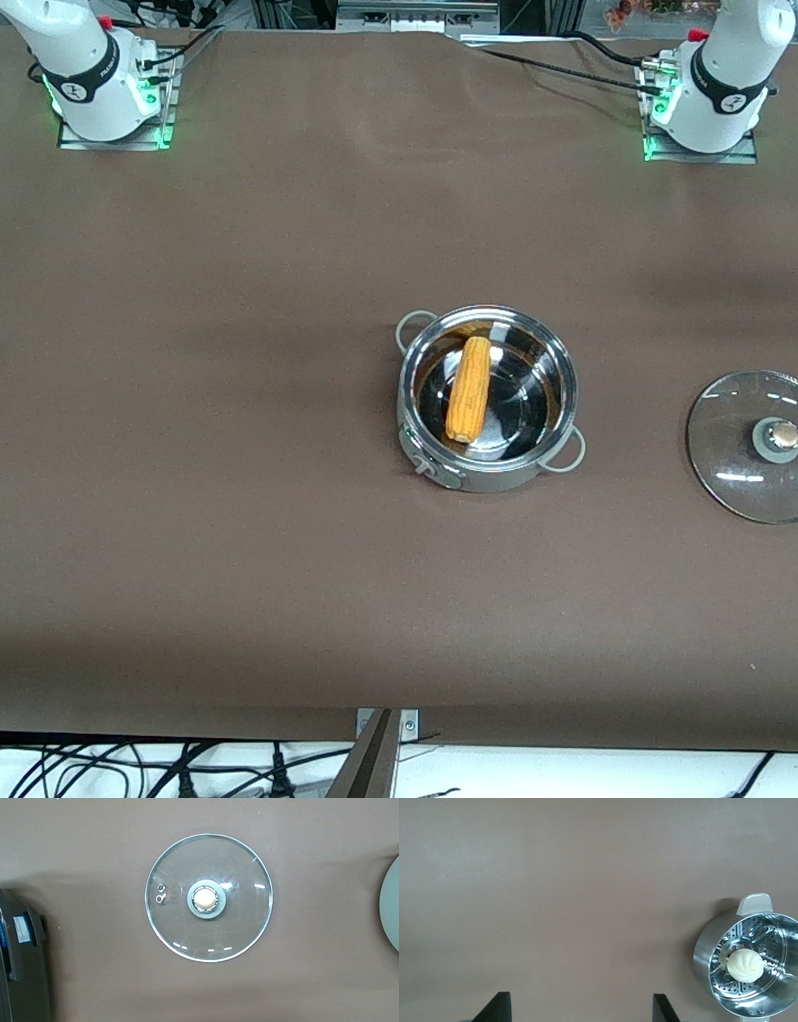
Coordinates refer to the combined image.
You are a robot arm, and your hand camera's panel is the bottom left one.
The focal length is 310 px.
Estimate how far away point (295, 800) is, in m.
0.562
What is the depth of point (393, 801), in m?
0.555
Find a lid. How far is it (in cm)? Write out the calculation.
Position in the image: (233, 920)
Edge pixels: (208, 834), (208, 962)
Size in pixels = 962 - 834 = 128 px
Real size ~ 24.2 cm
Distance = focal length * real size / size in pixels = 310 * 24.2 / 128 = 58.6 cm
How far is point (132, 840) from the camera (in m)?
0.582
